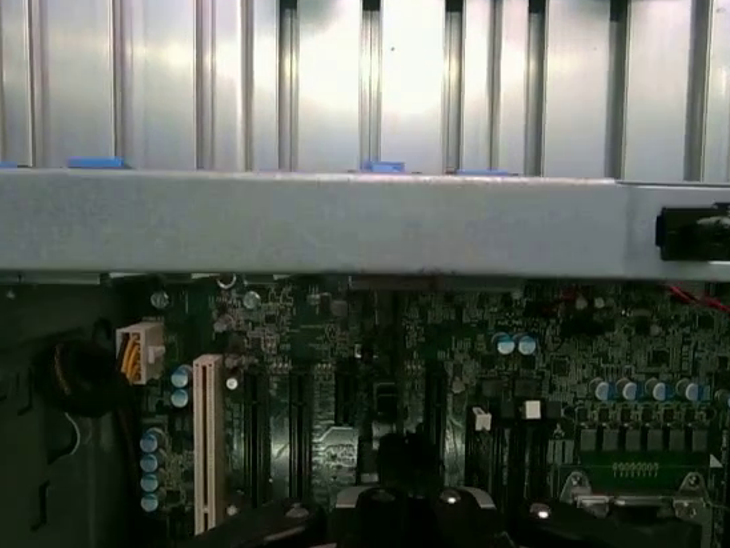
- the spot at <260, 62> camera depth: 0.255 m
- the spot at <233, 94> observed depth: 0.255 m
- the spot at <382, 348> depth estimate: 0.238 m
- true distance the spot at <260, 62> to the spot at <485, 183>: 0.202 m
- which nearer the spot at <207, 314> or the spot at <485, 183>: the spot at <485, 183>
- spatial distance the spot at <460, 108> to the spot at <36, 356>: 0.206 m
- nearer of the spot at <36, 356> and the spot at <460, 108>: the spot at <36, 356>
